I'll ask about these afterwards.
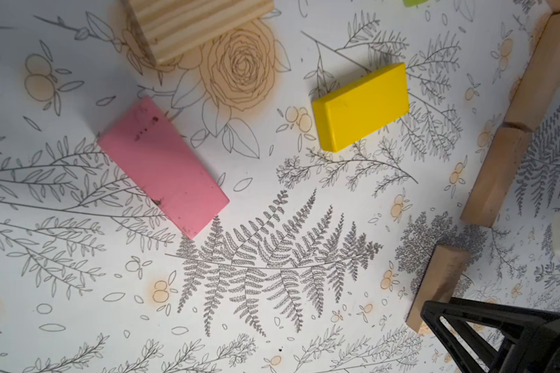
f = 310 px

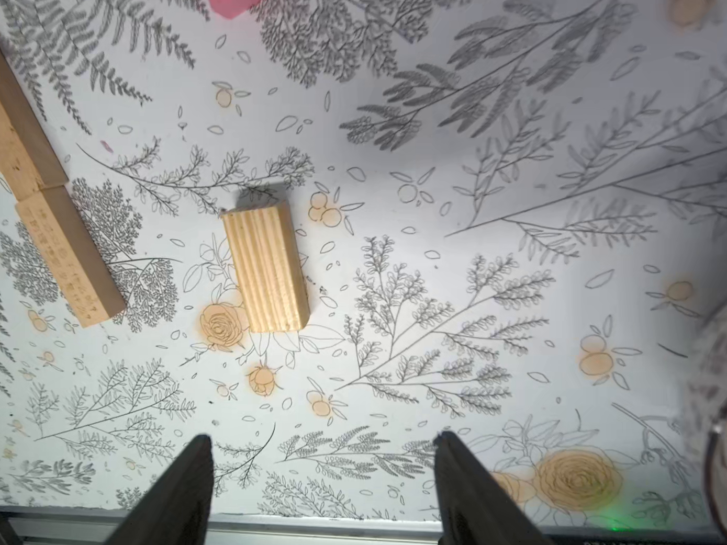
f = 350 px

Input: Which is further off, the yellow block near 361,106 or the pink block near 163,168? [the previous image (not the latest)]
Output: yellow block
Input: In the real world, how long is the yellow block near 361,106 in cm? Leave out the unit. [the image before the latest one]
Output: 6.0
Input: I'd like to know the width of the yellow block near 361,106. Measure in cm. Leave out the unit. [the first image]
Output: 3.1
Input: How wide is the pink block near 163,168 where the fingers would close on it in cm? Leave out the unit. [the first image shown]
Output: 2.8
